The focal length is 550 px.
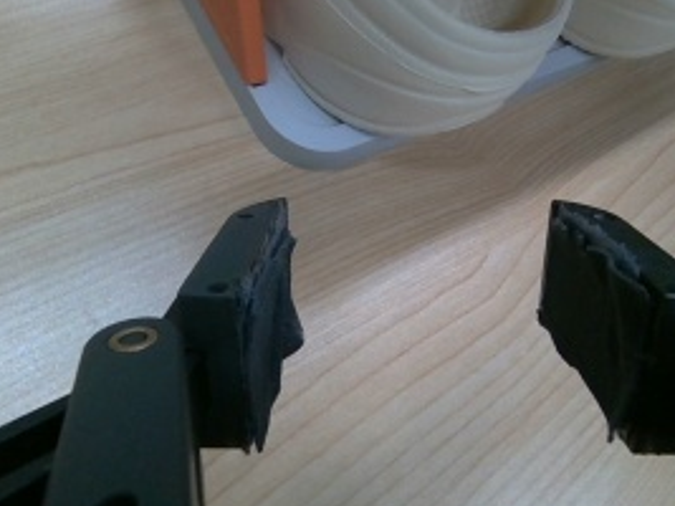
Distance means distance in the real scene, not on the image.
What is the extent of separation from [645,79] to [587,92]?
0.043m

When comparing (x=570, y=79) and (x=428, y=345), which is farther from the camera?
(x=570, y=79)

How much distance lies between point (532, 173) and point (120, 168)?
151mm

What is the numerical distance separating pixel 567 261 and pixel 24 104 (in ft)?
0.512

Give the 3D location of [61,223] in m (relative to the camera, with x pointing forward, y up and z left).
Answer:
(0.156, 0.008, 0.076)

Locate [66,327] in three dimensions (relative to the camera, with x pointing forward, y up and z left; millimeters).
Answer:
(147, -19, 70)

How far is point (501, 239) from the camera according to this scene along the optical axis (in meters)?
0.199

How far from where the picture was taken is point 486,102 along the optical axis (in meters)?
0.166

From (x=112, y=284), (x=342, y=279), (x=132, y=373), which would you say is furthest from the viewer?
(x=342, y=279)

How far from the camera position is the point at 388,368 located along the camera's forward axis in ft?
0.556

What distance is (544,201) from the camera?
212mm

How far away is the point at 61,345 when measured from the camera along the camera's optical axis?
145 millimetres

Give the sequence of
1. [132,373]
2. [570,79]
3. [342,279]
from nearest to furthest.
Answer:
[132,373]
[342,279]
[570,79]

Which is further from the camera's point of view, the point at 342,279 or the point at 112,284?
the point at 342,279

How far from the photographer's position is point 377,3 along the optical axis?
0.471 ft

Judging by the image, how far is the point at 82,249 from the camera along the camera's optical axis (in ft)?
0.507

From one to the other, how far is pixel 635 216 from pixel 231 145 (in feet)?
0.551

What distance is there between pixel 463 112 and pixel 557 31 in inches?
1.41

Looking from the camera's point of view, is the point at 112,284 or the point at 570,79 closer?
the point at 112,284

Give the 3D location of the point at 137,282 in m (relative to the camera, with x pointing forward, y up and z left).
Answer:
(0.156, -0.008, 0.055)

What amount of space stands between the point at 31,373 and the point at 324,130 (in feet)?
0.352

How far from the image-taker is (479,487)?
0.541 ft

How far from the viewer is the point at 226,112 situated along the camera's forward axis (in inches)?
7.21
